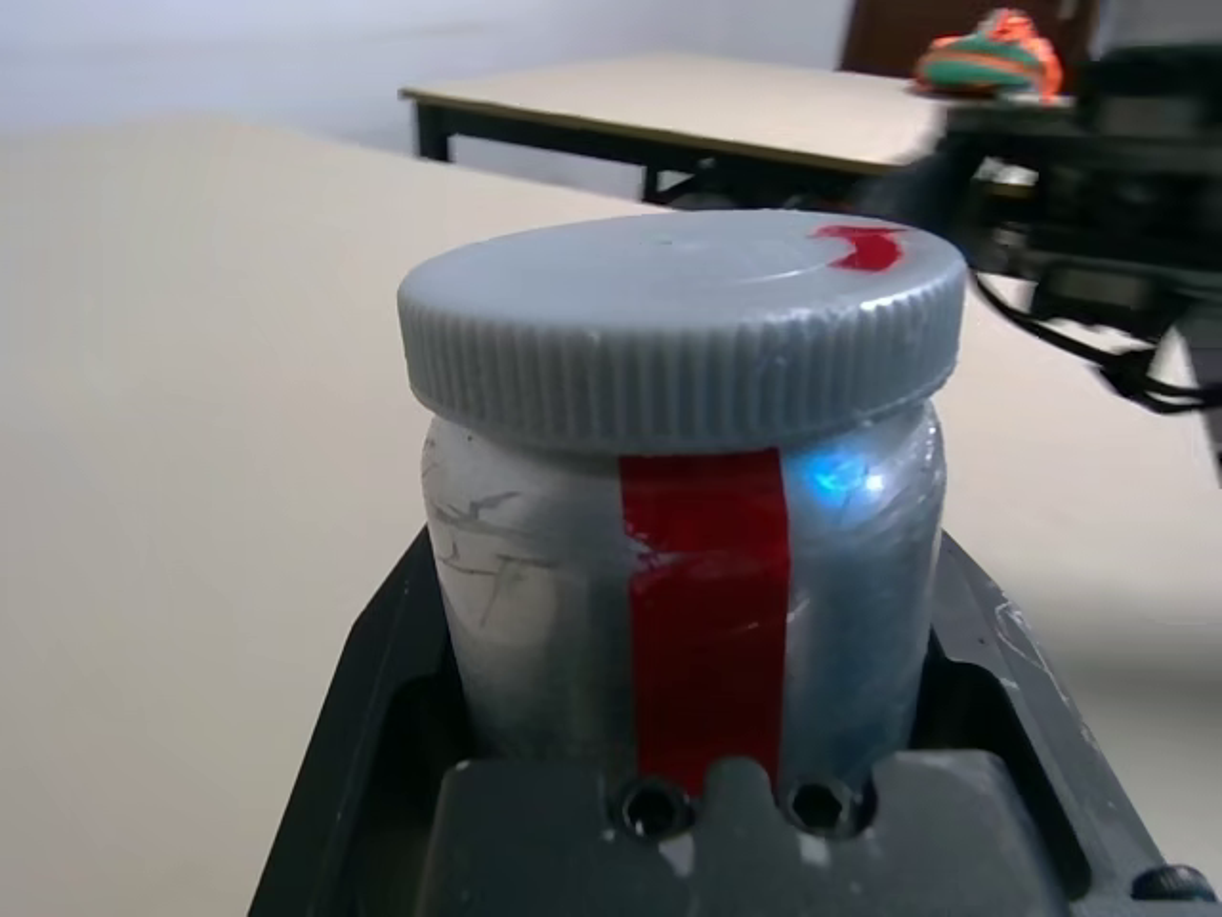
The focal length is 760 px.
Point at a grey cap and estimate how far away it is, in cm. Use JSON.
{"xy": [715, 329], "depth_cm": 6.0}
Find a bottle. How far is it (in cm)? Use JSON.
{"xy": [684, 469], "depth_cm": 6.6}
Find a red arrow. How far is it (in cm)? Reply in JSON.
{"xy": [881, 256], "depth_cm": 7.5}
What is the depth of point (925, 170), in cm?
20.6
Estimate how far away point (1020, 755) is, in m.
0.071
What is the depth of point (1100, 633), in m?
0.305
